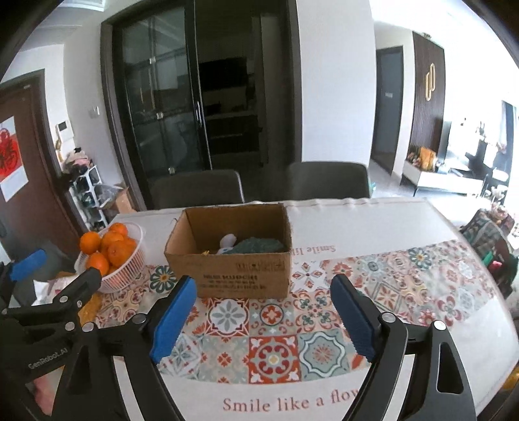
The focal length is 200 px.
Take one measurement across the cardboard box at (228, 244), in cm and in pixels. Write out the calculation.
Real size ~ 20.2 cm
Edges: (228, 206), (228, 297)
Size in pixels = 297 - 206 = 91 px
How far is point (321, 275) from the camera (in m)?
0.46
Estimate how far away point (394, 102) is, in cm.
225.8
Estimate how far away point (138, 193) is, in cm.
166.1
